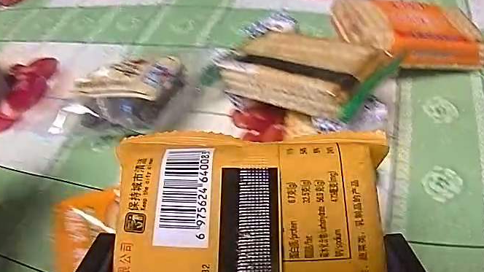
To line the barcode up horizontally with the orange biscuit pack in the image, which way should it slide, right or left?
a. left
b. right
b
To hold on to the orange biscuit pack for as long as possible while panning, which way should the camera go, right or left?
a. right
b. left
a
Suppose one were moved onto the camera's line of sight to the other, both keeping their distances. Which of the orange biscuit pack or the barcode would be blocked?
a. the barcode
b. the orange biscuit pack
b
Cutting a taut straight cable from the camera to each object, which object, the orange biscuit pack or the barcode, gets the longer cable?
a. the barcode
b. the orange biscuit pack
b
